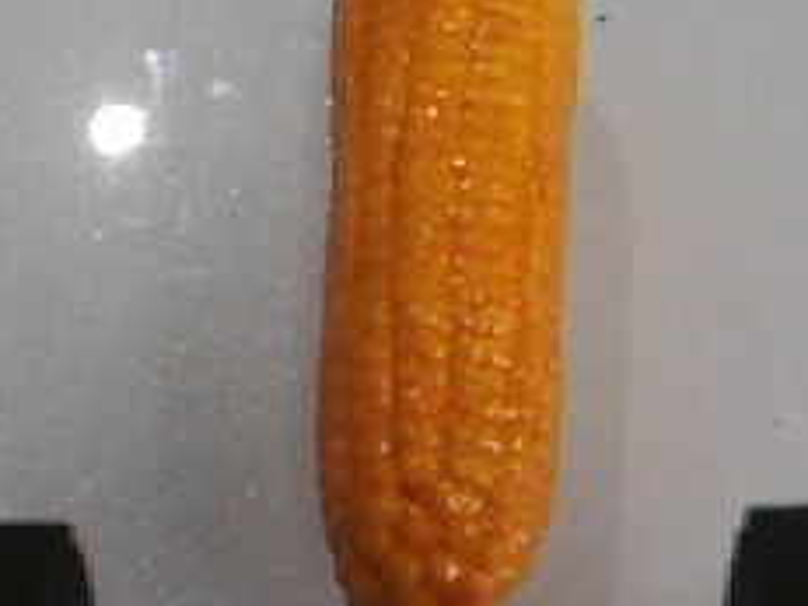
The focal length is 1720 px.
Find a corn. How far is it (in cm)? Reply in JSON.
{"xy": [456, 8], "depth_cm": 29.0}
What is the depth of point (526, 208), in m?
0.278
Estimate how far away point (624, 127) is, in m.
0.327
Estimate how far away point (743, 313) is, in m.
0.306
